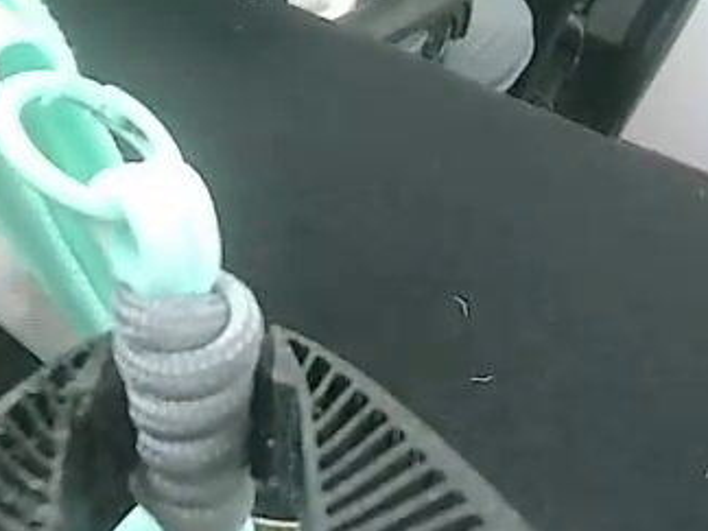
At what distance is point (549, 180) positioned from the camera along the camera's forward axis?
42.4 centimetres

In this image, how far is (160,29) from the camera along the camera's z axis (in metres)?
0.429

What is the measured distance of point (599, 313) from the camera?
1.235ft

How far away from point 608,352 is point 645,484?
0.052 m

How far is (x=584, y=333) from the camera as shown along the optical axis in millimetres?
367

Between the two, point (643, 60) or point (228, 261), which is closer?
point (228, 261)

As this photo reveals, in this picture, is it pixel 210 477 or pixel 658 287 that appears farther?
pixel 658 287

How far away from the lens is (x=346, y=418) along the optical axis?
0.386 feet

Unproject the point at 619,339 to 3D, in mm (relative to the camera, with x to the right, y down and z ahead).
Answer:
(94, 26, 369)

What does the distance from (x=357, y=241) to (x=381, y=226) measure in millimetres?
15

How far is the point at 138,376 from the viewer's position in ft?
0.393

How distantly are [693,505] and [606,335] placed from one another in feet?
0.218

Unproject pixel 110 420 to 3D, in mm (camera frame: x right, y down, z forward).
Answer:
(-30, 19, 122)

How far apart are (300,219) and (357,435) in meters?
0.257

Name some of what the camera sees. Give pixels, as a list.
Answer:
- mint ring [77, 143]

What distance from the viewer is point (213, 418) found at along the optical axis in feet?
0.405

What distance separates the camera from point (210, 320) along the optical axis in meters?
0.122

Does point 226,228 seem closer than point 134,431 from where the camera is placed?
No
